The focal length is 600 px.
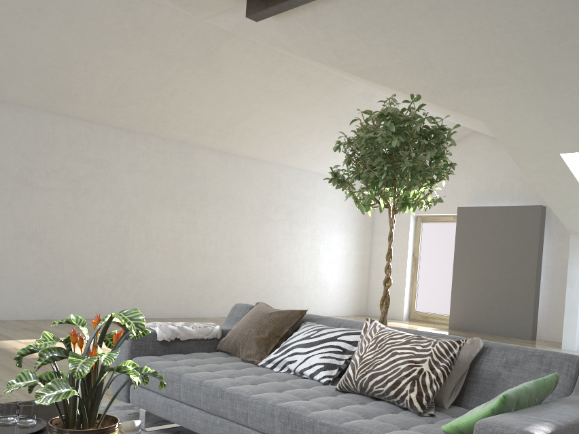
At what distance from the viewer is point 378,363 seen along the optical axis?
2509mm

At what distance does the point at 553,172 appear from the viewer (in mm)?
7374

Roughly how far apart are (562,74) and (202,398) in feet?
15.8

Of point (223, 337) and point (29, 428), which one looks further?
point (223, 337)

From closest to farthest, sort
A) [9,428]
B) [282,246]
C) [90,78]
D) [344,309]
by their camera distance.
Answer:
[9,428], [90,78], [282,246], [344,309]

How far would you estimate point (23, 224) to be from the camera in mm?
8147

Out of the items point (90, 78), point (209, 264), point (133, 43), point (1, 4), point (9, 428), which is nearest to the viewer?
point (9, 428)

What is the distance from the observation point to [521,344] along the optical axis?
891cm

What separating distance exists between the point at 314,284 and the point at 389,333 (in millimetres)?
9080

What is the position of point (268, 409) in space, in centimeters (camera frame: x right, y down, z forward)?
(-9, 78, 241)

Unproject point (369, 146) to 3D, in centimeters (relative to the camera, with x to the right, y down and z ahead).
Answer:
(45, -39, 341)

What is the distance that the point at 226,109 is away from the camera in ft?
29.8

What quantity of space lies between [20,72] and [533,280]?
315 inches

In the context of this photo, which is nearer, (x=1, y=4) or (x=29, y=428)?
(x=29, y=428)

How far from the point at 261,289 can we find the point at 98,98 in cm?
424

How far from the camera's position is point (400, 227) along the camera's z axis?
483 inches

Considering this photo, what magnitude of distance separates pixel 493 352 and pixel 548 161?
5304mm

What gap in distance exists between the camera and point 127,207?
9.12 m

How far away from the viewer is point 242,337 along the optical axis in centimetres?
343

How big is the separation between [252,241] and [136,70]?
378 cm

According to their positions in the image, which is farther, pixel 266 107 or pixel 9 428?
pixel 266 107

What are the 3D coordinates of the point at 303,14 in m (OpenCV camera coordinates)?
(0.15, -2.07, 6.46)

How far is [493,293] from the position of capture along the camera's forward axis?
10.2 metres
